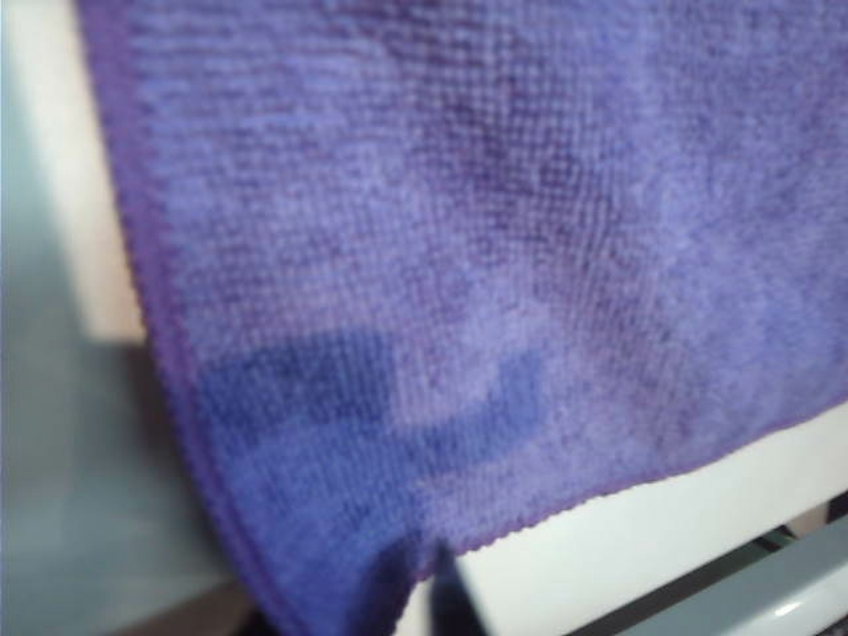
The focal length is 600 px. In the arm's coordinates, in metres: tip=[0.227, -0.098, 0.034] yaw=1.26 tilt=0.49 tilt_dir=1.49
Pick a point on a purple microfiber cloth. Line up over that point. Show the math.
Purple microfiber cloth: at (486, 265)
Going straight down, the gripper lands at: (361, 533)
Error right in the picture ≈ 0.020 m
Error up in the picture ≈ 0.044 m
Picture right, in the arm's axes = (cos(yaw), sin(yaw)) = (cos(1.26), sin(1.26)) = (0.306, 0.952)
Picture up, in the arm's axes = (-sin(yaw), cos(yaw)) = (-0.952, 0.306)
Move = error right × picture right + error up × picture up = 0.020 × (0.306, 0.952) + 0.044 × (-0.952, 0.306) = (-0.036, 0.033) m
Goal = tip + move = (0.227, -0.098) + (-0.036, 0.033) = (0.191, -0.065) m
Length of the move = √((-0.036)² + 0.033²) = 0.049 m
Lined up to begin with (within 0.02 m)? 0.049 ≥ 0.02, so no
